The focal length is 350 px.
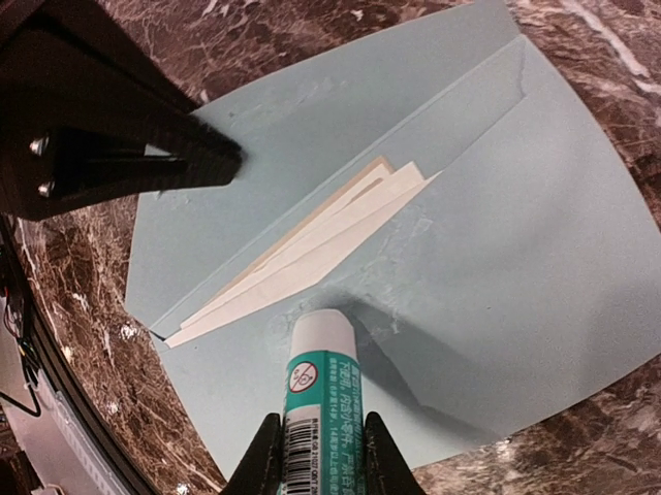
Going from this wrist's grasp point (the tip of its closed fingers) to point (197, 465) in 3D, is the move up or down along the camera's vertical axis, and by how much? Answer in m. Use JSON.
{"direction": "down", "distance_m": 0.077}

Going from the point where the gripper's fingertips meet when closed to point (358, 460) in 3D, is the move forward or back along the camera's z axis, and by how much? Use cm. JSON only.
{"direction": "back", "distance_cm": 2.4}

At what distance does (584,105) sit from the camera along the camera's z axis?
0.083 m

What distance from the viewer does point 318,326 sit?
0.106 metres

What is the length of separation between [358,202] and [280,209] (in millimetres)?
29

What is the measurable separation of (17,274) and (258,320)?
367 mm

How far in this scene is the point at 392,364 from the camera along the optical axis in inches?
4.55

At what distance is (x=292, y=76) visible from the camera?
9.4 centimetres

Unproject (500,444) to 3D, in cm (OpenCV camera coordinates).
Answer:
(6.3, 6.9, 10.0)

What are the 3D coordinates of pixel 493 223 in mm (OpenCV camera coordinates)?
(53, -8, 100)

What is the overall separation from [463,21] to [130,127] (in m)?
0.102

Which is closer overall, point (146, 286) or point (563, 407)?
point (563, 407)

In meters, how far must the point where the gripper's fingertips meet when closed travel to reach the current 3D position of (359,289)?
0.048

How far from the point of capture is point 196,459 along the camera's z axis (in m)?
0.173

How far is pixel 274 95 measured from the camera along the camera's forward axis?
0.097 m

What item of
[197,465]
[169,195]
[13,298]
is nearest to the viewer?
[169,195]

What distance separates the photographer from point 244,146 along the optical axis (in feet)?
0.354

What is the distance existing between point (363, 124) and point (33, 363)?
0.441 meters

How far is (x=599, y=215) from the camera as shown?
84mm

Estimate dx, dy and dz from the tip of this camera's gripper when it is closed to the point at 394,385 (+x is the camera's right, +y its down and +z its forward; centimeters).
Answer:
(2.5, -0.4, 2.2)

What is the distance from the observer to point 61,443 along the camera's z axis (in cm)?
29.6

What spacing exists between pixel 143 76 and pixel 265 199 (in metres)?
0.061

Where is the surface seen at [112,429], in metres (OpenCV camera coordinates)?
(-0.167, 0.145, 0.223)

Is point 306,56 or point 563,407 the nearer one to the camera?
point 563,407

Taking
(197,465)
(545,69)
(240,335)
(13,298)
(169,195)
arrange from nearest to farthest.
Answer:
1. (545,69)
2. (169,195)
3. (240,335)
4. (197,465)
5. (13,298)

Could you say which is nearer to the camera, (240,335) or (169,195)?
(169,195)

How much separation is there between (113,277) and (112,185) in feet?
0.403
